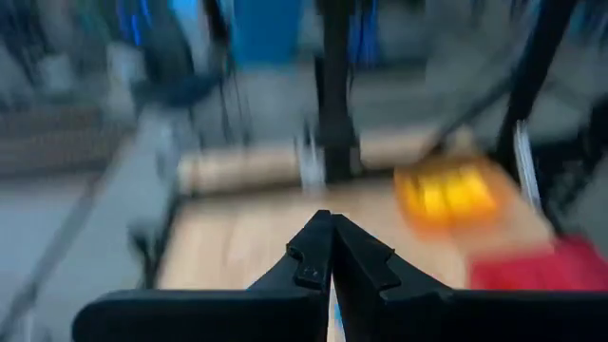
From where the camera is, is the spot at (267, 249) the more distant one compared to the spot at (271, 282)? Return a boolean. True
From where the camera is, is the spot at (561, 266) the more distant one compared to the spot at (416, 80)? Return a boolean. False
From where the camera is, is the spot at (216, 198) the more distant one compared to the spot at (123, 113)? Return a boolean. False
